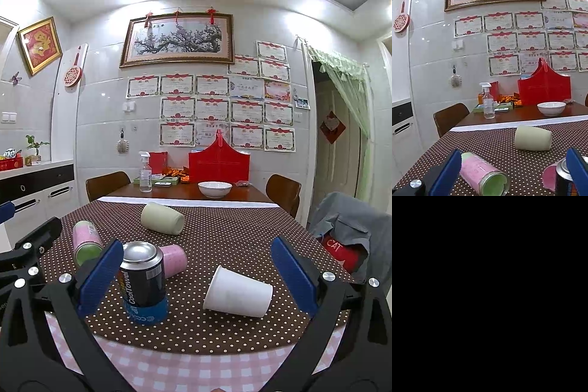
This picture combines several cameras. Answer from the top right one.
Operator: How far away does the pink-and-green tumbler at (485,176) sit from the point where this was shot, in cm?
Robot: Close to 27.8 centimetres.
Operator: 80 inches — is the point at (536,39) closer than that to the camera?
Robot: yes
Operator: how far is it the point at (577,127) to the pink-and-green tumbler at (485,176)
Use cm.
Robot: 50.7 centimetres
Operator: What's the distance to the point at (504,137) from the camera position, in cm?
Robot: Roughly 62.1 centimetres.
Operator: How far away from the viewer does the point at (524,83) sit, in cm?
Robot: Close to 122.6 centimetres.
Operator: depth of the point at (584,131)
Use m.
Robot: Depth: 0.545 metres.
